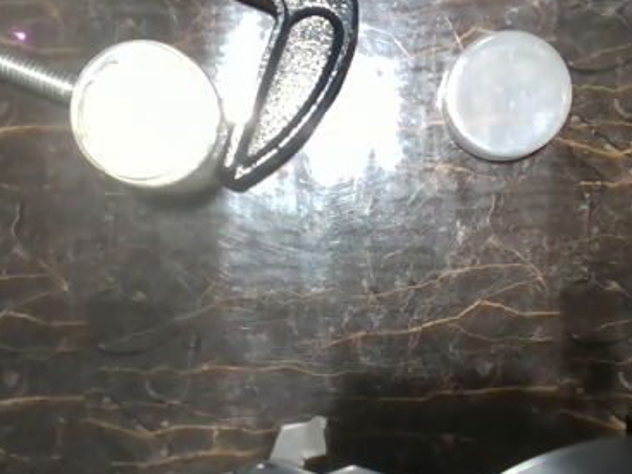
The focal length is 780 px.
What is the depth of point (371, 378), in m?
0.42
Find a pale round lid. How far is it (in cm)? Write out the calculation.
Pixel: (507, 95)
Edges: (448, 124), (565, 66)
Span in the image = sqrt((565 - 448)^2 + (124 - 66)^2) = 131 px
Physical span ≈ 6.6 cm
Depth = focal length * physical span / span in the image = 780 * 6.6 / 131 = 39.3 cm
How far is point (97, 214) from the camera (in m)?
0.42
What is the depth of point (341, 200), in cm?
41.8
